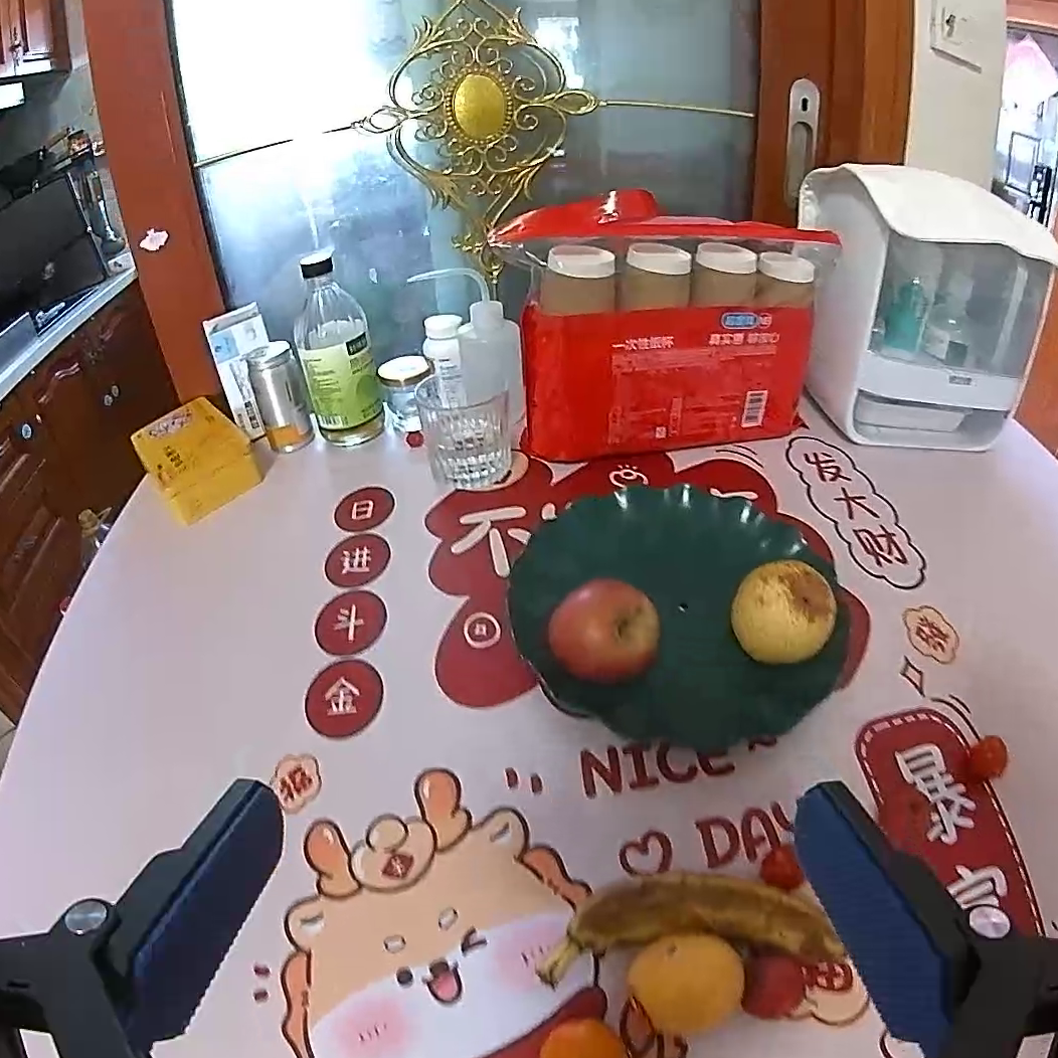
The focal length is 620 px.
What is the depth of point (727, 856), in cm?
31.6
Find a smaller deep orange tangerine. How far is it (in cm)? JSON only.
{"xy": [584, 1057], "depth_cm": 22.3}
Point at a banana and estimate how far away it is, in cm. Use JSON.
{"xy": [701, 911], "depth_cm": 26.6}
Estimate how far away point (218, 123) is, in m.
0.425
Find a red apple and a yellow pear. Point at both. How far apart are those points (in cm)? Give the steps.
Red apple: at (600, 629), depth ≈ 35.6 cm
Yellow pear: at (783, 608), depth ≈ 35.8 cm
Offset across the image ≈ 11.5 cm
Depth offset = 35.8 - 35.6 = 0.2 cm
Total distance = sqrt(offset across the image^2 + depth offset^2) = sqrt(11.5^2 + 0.2^2) = 11.5 cm
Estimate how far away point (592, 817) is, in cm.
33.8
